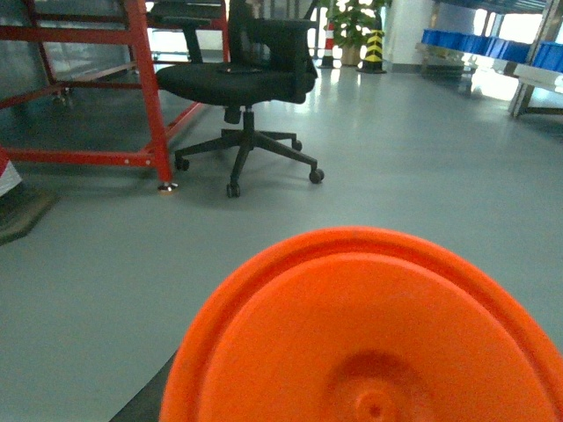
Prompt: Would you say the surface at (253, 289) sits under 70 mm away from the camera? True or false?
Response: false

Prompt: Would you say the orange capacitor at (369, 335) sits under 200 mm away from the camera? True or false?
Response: true

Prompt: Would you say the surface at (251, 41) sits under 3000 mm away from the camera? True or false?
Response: true

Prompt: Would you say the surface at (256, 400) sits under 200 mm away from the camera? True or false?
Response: true

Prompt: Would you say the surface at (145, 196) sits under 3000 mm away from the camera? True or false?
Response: true

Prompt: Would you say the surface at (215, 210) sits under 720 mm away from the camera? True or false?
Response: false

